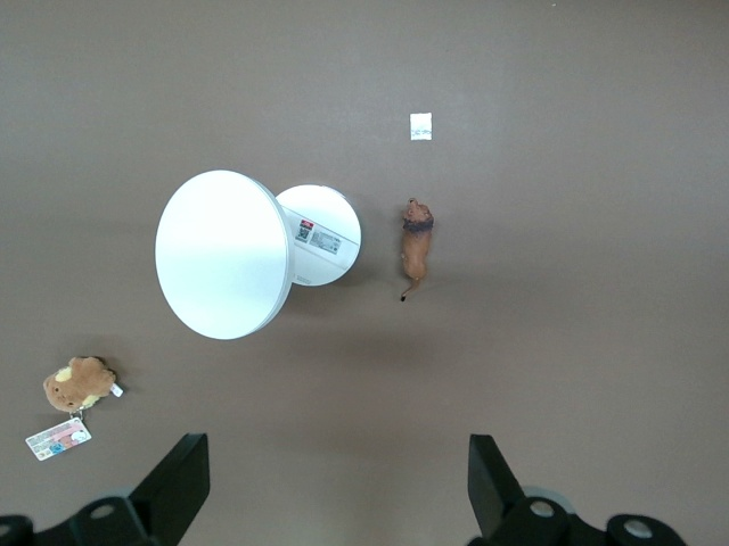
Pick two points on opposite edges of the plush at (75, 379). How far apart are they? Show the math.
True size ≈ 5.8 cm
Edge pixels: (66, 367), (94, 403)
Size in pixels = √((94 − 66)² + (403 − 367)²) = 46 px
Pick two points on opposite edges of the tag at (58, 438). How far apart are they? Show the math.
True size ≈ 7.9 cm
Edge pixels: (32, 450), (85, 427)
Size in pixels = √((85 − 32)² + (450 − 427)²) = 58 px
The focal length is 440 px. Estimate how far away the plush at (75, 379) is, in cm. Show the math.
Distance from the camera = focal length × true size / size in pixels = 440 × 5.8 / 46 = 55.5 cm
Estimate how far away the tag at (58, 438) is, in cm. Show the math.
Distance from the camera = focal length × true size / size in pixels = 440 × 7.9 / 58 = 59.9 cm
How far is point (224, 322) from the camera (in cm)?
30.3
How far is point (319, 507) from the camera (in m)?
0.621
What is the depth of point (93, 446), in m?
0.607
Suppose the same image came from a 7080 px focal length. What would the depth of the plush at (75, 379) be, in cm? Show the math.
Distance from the camera = focal length × true size / size in pixels = 7080 × 5.8 / 46 = 892.7 cm
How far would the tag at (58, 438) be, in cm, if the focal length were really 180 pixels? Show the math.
Distance from the camera = focal length × true size / size in pixels = 180 × 7.9 / 58 = 24.5 cm
